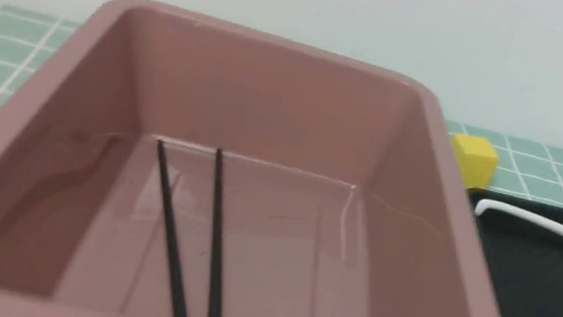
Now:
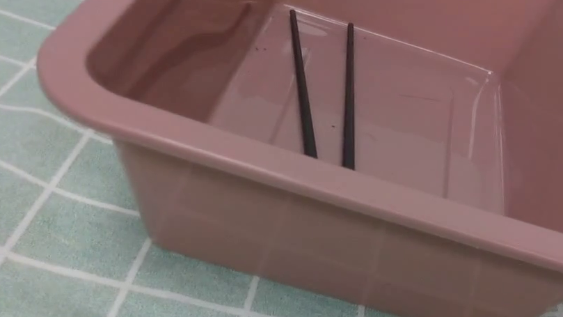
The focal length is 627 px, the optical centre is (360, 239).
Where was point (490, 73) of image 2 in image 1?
[354, 187]
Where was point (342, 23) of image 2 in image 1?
[211, 149]
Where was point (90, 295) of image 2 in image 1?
out of view
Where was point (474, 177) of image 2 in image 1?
[341, 291]
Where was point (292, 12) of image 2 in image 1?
[160, 141]
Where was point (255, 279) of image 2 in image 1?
out of view
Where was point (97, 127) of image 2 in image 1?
out of view
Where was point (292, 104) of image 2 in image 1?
[162, 233]
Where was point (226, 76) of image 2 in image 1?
[93, 211]
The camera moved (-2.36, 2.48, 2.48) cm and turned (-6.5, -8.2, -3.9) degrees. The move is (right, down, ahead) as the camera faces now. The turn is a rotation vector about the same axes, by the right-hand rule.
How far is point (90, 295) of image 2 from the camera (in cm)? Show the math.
Match in image 1: out of view, so can't triangulate
Depth by eye ≈ 24.4 cm
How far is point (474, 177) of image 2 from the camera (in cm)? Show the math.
Match in image 1: (341, 291)
Lens distortion: small
Corrected for the turn = (341, 291) rotated by (6.5, 8.2, 3.9) degrees = (430, 221)
Shift in x = 430 - 474 = -44 px
Pixels from centre = 430 - 360 = 70 px
Depth = (focal length * move right - pixels from centre * move ahead) / shift = (627 * (-2.36) - 70 * 2.48) / (-44) = (-1479.72 - 173.6) / (-44) = -1653.32 / (-44) = 37.6 cm
